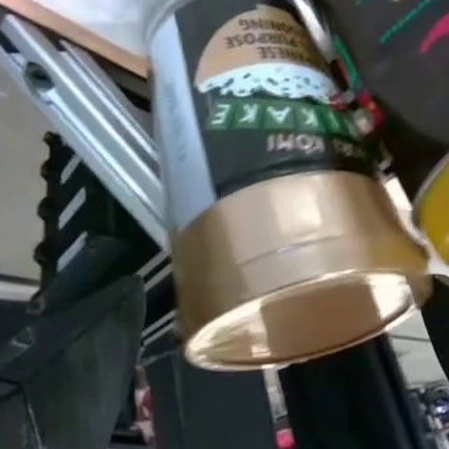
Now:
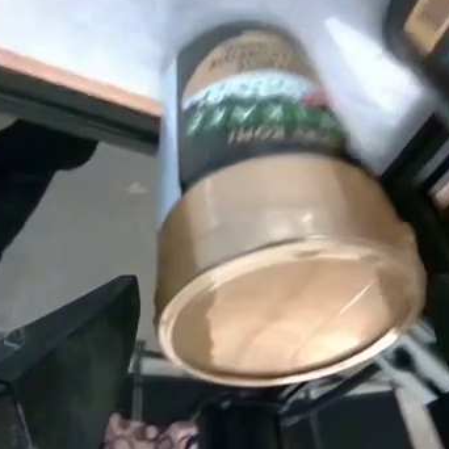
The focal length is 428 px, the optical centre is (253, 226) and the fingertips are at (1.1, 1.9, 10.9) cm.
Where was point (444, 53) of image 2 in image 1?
out of view
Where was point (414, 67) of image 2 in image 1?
[311, 0]
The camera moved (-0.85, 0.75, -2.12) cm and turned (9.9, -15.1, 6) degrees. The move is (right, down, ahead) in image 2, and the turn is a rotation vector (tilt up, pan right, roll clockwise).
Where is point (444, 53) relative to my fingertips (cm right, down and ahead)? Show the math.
In image 1: out of view, so can't triangulate
Depth by eye ~ 12.5 cm
Right of the camera = (x - centre x) * depth / focal length = (444 - 253) * 12.5 / 428 = 5.6 cm
Down from the camera = (y - centre y) * depth / focal length = (53 - 226) * 12.5 / 428 = -5.1 cm
From the fingertips = (right, down, depth) - fingertips = (5.6, -5.1, 12.5) - (1.1, 1.9, 10.9) = (4.5, -7.0, 1.6) cm
If I closed now, would that point be between the fingertips? no
